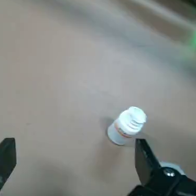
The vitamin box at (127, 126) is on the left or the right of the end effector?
right
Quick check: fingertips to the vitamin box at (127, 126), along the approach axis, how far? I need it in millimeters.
about 111 millimeters
